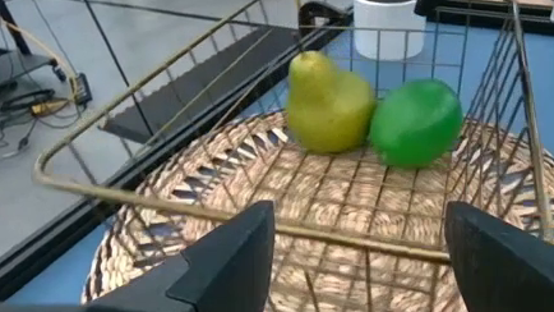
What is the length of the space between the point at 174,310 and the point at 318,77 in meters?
0.29

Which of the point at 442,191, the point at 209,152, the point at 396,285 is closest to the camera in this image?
the point at 396,285

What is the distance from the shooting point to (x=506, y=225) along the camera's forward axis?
3.24 inches

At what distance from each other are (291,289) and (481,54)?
0.41 m

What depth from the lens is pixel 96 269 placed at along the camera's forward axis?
313 mm

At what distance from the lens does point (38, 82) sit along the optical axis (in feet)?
8.94

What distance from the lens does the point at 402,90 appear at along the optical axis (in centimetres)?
33.2

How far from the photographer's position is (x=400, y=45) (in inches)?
20.08

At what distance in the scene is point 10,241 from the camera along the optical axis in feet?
5.44

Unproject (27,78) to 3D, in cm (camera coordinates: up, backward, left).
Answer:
(48.3, -273.7, 154.2)

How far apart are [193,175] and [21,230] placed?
1.61m

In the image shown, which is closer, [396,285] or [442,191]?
[396,285]

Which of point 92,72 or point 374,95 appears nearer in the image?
point 374,95

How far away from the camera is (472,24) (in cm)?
58.0

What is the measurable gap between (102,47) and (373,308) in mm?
3205

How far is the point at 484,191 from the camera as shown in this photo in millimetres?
316

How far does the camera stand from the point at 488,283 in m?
0.08

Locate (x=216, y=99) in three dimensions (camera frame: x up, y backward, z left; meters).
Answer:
(0.065, -0.485, 0.068)

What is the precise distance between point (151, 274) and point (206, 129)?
0.37m

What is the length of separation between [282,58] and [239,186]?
0.24m

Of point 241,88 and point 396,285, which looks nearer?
point 396,285

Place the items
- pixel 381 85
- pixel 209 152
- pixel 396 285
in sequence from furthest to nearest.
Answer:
pixel 381 85 > pixel 209 152 > pixel 396 285

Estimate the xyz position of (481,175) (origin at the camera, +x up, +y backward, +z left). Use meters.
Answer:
(-0.016, -0.321, -0.167)
